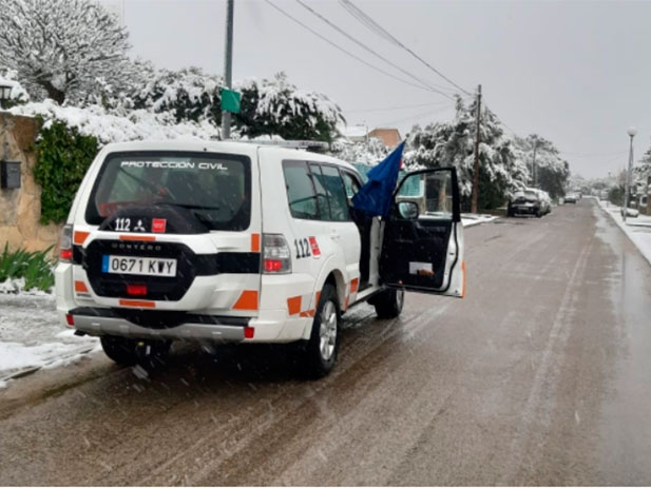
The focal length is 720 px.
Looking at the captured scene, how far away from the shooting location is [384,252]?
7.41 m

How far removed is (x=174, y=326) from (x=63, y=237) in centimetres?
117

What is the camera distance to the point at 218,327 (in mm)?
4867

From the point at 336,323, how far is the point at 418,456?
76.9 inches

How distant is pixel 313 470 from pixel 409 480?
1.70 ft

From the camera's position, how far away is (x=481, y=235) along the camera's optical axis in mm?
24280

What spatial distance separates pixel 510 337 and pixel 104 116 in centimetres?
648

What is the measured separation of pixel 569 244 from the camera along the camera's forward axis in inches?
845

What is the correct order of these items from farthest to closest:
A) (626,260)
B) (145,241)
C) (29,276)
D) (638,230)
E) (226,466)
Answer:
(638,230), (626,260), (29,276), (145,241), (226,466)

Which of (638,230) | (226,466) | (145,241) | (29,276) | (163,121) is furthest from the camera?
(638,230)

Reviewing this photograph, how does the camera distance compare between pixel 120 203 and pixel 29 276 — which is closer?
pixel 120 203

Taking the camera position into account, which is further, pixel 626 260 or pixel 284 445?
pixel 626 260

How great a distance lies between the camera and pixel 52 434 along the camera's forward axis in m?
4.36

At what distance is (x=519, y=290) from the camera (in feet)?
36.8

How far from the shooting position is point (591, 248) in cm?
2007

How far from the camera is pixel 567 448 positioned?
447cm

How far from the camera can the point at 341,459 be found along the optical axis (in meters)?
4.12

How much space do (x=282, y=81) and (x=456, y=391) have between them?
797 inches

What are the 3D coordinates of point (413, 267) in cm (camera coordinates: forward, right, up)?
(732, 88, -23)

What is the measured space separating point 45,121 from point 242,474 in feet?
22.7

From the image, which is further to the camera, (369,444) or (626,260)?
(626,260)

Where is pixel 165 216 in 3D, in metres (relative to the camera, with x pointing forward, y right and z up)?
(4.85, -1.09, 0.19)

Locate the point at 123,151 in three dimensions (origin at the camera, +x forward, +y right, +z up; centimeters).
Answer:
(537, -152, 70)
